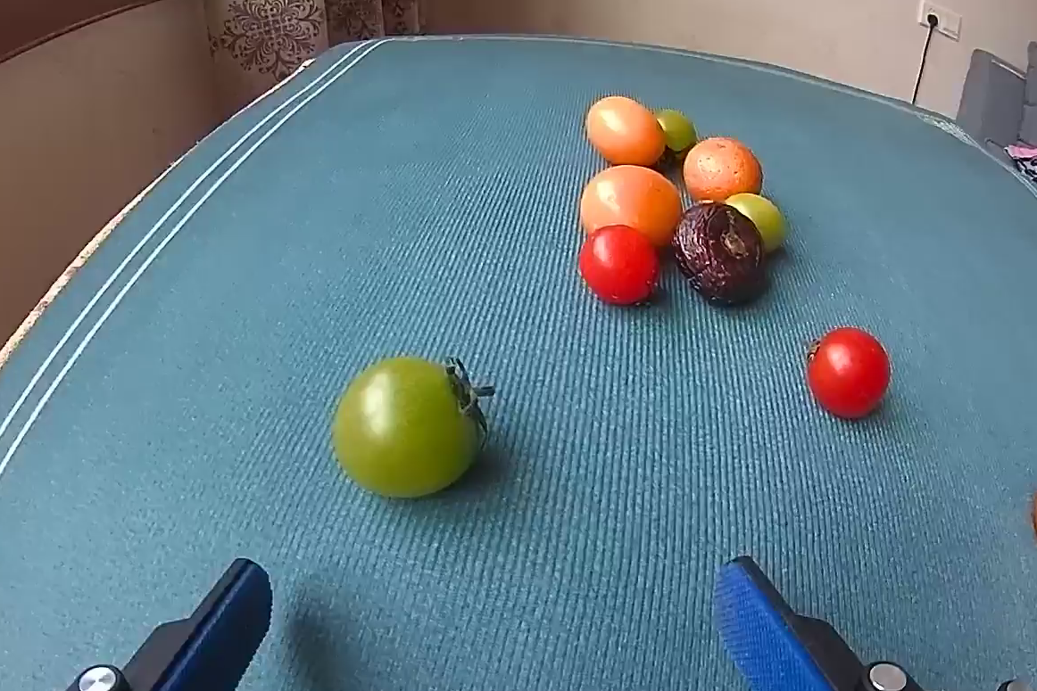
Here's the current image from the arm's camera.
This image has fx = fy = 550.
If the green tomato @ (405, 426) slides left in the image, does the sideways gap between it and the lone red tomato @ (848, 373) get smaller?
no

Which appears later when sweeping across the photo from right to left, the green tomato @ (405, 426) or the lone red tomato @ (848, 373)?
the green tomato

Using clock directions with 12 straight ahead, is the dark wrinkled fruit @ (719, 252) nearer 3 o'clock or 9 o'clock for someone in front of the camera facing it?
9 o'clock

